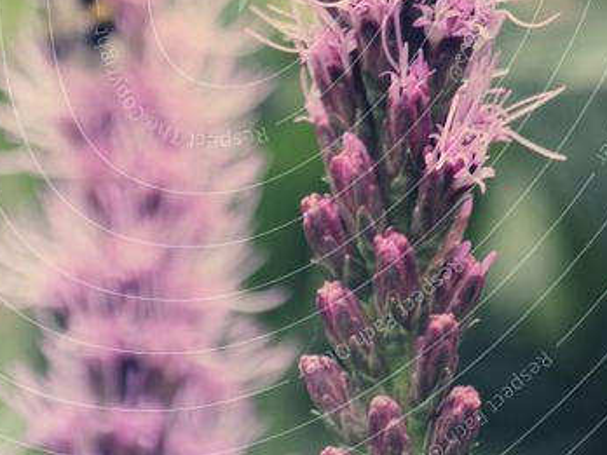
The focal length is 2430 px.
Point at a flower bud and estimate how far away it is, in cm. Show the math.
Position in the image: (407, 117)
Opposite edges: (398, 173), (419, 54)
Apparent size = sqrt((419 - 398)^2 + (173 - 54)^2) = 121 px
Physical size: about 1.2 cm
Distance = focal length * physical size / apparent size = 2430 * 1.2 / 121 = 24.1 cm
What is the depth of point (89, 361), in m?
0.271
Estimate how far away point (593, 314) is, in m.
0.310
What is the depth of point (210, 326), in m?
0.275
